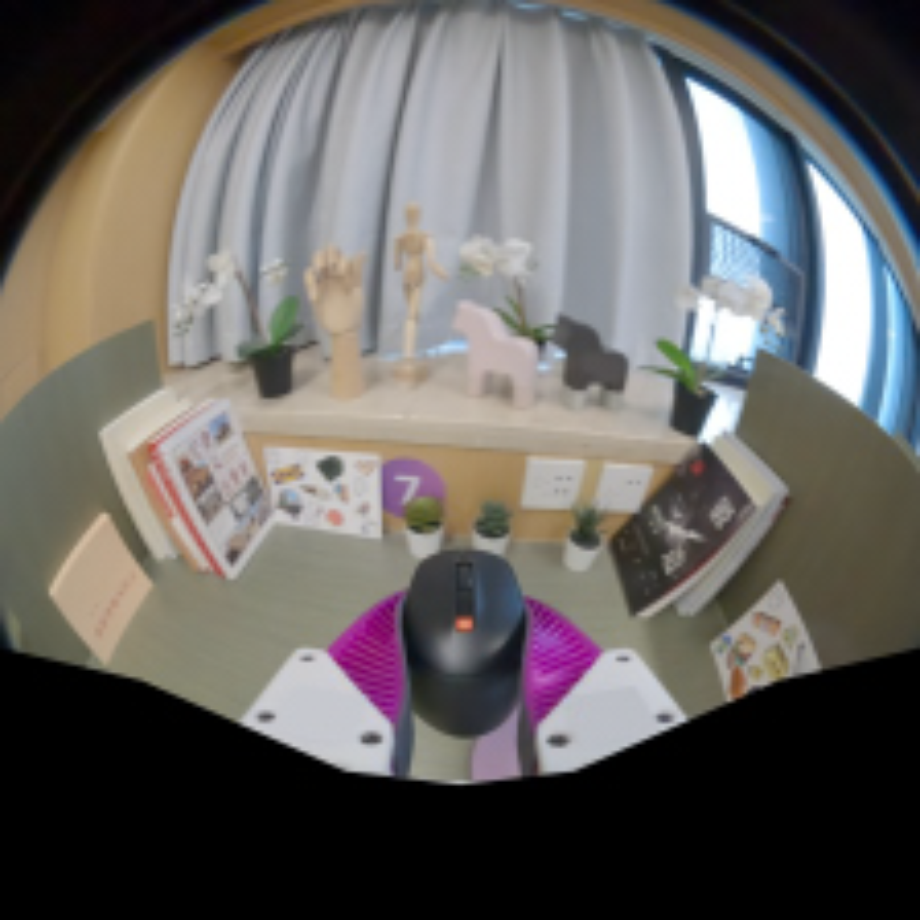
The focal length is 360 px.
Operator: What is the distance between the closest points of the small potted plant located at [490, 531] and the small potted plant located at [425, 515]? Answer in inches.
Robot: 1.9
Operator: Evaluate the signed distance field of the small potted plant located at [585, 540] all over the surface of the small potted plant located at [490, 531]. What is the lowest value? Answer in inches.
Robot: 3.5
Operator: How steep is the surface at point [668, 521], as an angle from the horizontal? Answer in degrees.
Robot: 63
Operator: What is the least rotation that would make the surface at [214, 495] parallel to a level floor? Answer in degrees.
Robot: 78
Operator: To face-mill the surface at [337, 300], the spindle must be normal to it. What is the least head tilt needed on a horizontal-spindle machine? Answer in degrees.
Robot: 7
